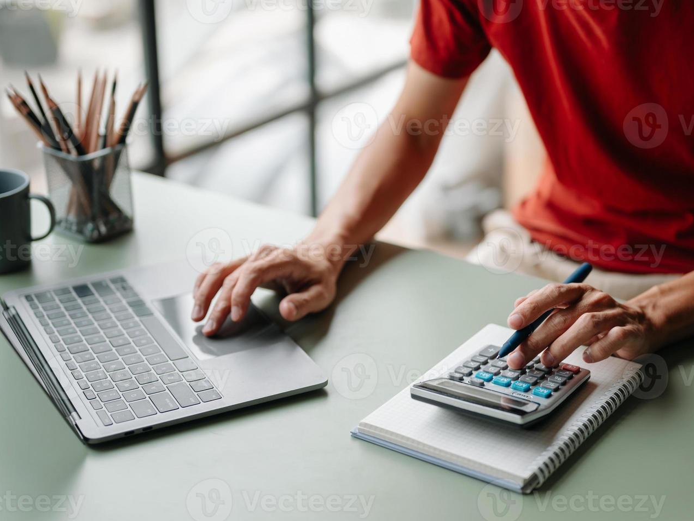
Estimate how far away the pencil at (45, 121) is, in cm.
116.9
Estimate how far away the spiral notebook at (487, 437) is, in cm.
74.8
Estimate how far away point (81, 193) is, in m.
1.202
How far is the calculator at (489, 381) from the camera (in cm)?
77.6
